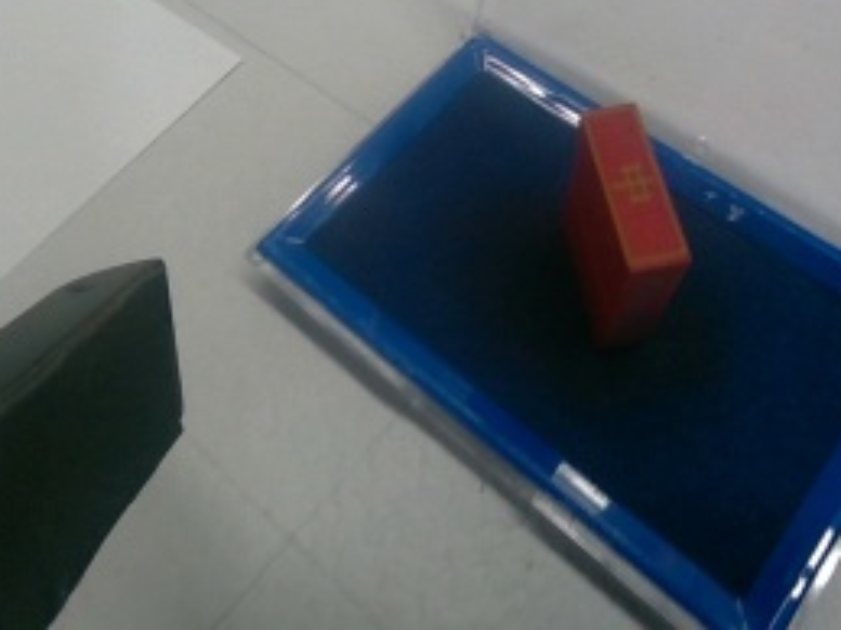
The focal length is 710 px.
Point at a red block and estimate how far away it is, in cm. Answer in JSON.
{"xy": [625, 238], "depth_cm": 11.5}
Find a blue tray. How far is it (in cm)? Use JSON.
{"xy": [696, 443], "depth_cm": 14.1}
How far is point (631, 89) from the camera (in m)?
0.20
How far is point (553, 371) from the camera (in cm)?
14.9
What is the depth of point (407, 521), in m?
0.15
